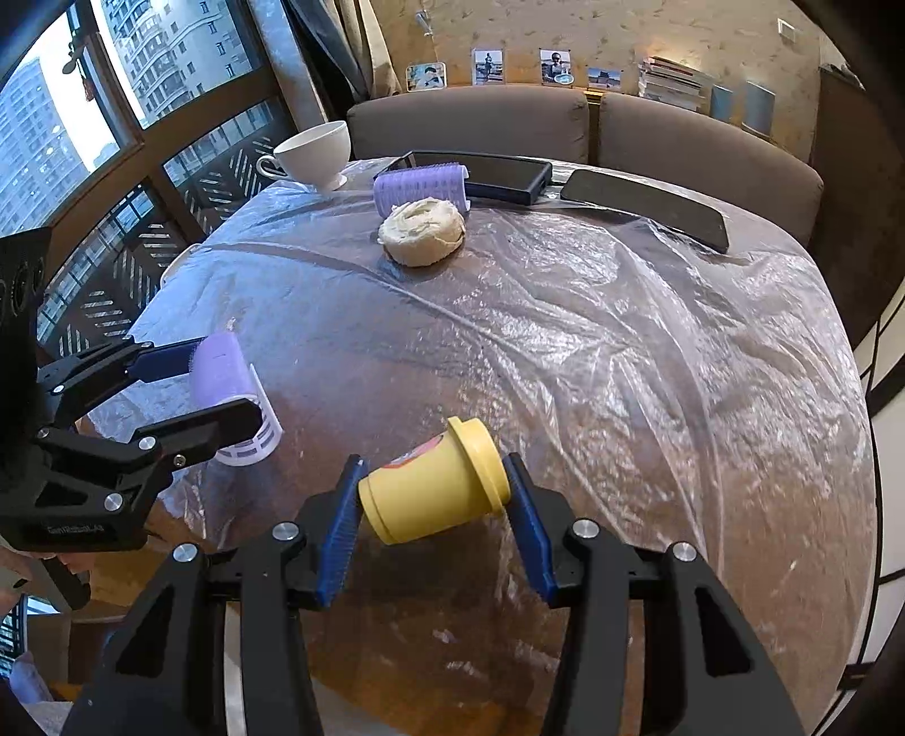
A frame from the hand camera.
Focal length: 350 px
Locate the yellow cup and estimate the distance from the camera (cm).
(433, 490), 10.1 cm

